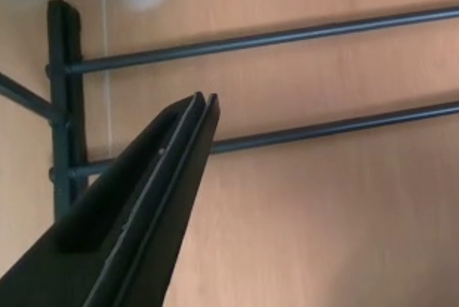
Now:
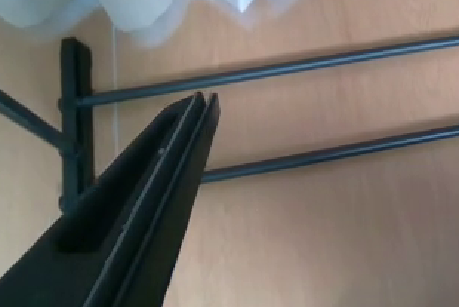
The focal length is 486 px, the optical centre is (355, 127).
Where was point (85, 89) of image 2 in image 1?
[74, 55]
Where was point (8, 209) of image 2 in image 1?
out of view
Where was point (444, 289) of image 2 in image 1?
[444, 269]
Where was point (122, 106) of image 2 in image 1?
[113, 72]
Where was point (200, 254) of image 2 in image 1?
[196, 228]
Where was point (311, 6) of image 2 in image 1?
out of view
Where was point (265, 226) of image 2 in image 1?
[262, 200]
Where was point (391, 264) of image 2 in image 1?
[391, 242]
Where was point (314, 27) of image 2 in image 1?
out of view
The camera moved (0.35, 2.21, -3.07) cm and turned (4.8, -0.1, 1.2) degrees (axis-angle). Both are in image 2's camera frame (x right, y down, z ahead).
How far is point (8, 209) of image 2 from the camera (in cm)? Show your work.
In image 1: out of view, so can't triangulate
Depth ≈ 74.6 cm
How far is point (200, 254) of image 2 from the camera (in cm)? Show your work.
In image 1: (196, 228)
Lens distortion: small
Corrected for the turn = (196, 228) rotated by (-4.8, 0.1, -1.2) degrees = (196, 275)
Disparity in y = 275 - 254 = 21 px
Pixels from centre = 275 - 127 = 148 px
Depth = (focal length × move down - pixels from centre × move ahead) / disparity = (486 × 2.21 - 148 × (-3.07)) / 21 = (1074.06 - (-454.36)) / 21 = 1528.42 / 21 = 72.8 cm
